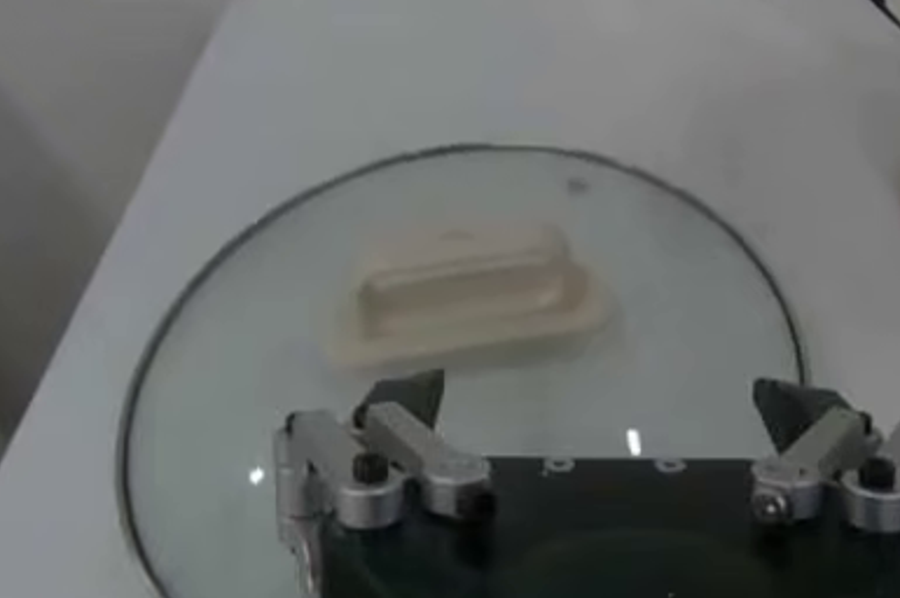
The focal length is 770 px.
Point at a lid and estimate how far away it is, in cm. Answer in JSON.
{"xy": [632, 386], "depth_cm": 31.3}
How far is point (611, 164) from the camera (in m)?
0.412
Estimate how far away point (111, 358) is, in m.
0.339
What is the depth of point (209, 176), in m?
0.429
